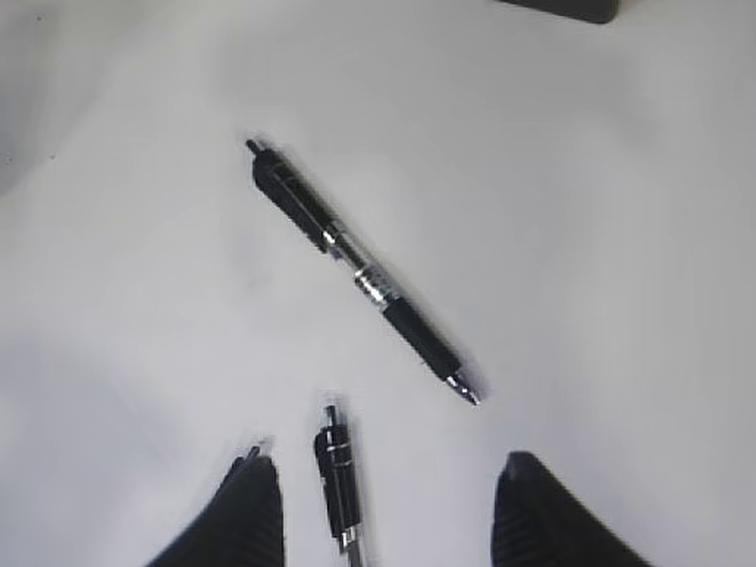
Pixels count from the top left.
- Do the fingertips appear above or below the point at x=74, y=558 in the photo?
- above
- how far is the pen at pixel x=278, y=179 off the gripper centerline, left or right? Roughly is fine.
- 40 mm left
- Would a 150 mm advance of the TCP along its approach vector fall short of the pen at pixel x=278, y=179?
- yep
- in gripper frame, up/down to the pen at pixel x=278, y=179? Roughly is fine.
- 3 mm up
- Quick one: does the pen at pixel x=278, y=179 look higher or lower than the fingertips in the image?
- higher
